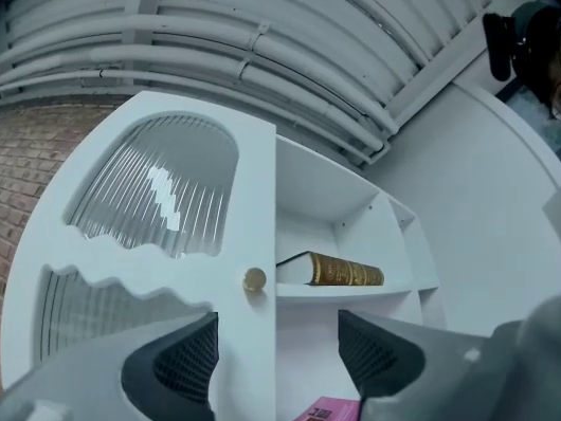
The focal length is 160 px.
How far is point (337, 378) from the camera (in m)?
0.386
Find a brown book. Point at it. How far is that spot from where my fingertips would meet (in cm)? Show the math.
Where the fingertips would meet: pixel (294, 306), depth ≈ 11.0 cm
Brown book: pixel (308, 268), depth ≈ 21.5 cm
Forward = object depth - fingertip depth = 21.5 - 11.0 = 10.5 cm
Right of the fingertips ≈ 2.6 cm
Down from the fingertips ≈ -0.5 cm
Total distance = √(forward² + right² + down²) = √(10.5² + 2.6² + (-0.5)²) = 10.8 cm
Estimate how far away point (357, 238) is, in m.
0.548
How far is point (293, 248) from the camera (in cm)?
52.2
